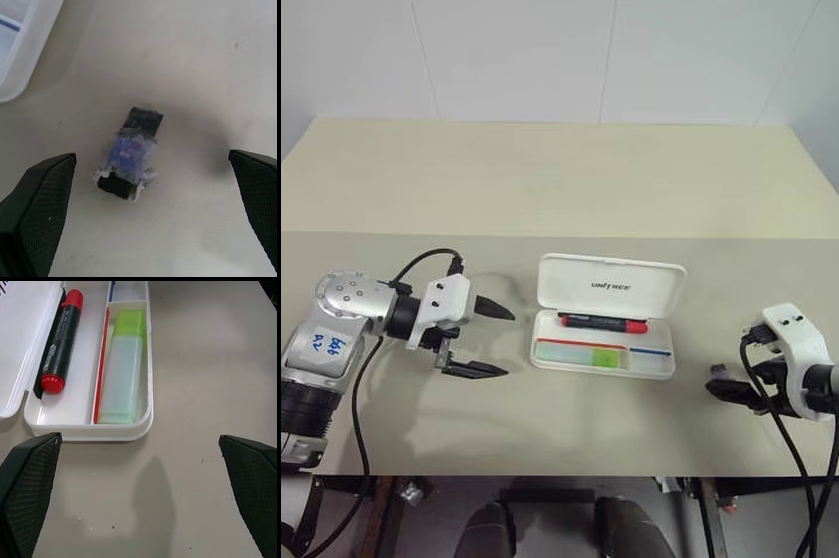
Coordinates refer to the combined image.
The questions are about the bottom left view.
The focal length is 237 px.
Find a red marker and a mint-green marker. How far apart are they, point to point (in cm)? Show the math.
Red marker: at (56, 341), depth ≈ 19.4 cm
Mint-green marker: at (124, 368), depth ≈ 18.0 cm
Gap across the image ≈ 6.2 cm
Depth gap = 19.4 - 18.0 = 1.4 cm
Total distance = √(gap across the image² + depth gap²) = √(6.2² + 1.4²) = 6.4 cm
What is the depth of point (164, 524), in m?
0.129
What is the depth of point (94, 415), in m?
0.168
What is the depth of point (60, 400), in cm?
17.9
